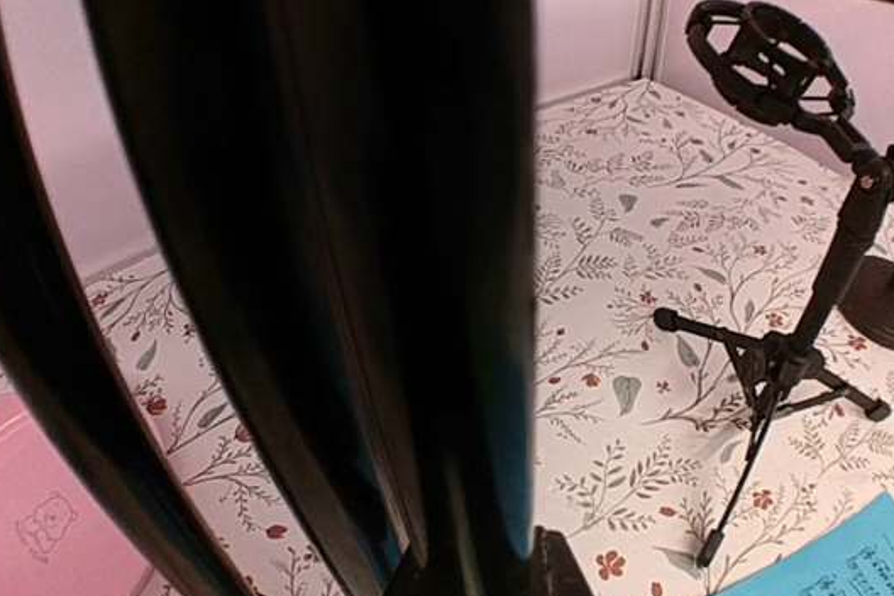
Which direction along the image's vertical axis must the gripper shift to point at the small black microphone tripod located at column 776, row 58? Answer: up
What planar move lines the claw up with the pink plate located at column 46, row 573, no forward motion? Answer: left: 260 millimetres, then down: 180 millimetres
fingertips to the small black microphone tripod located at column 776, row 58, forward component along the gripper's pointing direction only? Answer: 193 millimetres
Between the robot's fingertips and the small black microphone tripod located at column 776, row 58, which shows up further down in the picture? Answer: the robot's fingertips
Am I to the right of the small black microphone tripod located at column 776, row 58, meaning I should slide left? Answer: no
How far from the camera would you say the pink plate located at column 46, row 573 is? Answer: 236 millimetres
